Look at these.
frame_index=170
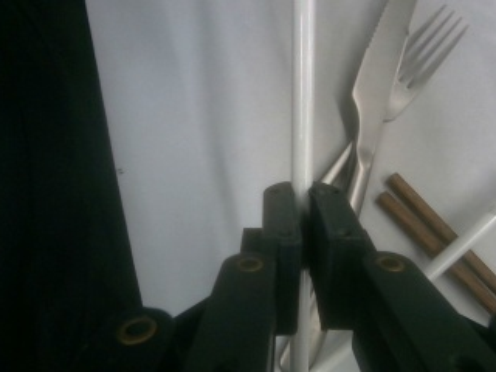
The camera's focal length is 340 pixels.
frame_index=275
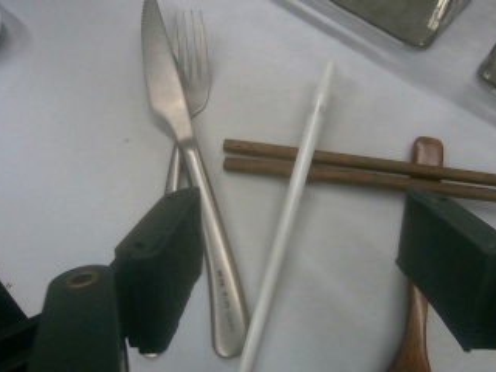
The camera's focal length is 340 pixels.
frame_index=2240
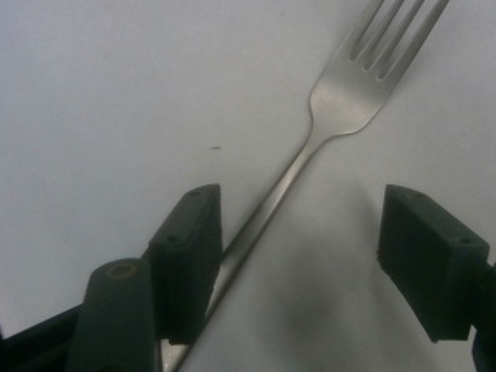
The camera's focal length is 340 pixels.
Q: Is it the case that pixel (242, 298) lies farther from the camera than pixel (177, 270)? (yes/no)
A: yes
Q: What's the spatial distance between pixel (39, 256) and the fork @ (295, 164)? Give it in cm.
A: 9.5 cm
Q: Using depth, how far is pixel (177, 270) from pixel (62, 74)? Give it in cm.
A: 10.1 cm
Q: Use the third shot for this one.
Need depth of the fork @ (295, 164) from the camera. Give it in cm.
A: 11.6 cm
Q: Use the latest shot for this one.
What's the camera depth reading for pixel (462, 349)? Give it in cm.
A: 10.1 cm
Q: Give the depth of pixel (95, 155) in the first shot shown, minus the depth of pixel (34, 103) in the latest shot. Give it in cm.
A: 4.0 cm
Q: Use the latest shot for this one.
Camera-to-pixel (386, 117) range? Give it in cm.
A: 11.5 cm
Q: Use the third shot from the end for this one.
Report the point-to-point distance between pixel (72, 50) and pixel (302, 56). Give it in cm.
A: 13.6 cm
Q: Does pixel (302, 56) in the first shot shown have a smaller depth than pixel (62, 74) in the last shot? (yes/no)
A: yes
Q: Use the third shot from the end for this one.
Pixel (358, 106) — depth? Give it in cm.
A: 16.8 cm
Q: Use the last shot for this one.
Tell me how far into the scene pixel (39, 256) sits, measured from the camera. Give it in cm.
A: 12.3 cm
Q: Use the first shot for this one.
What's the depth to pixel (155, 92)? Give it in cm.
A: 17.1 cm
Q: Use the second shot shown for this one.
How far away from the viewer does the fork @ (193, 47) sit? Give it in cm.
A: 22.8 cm
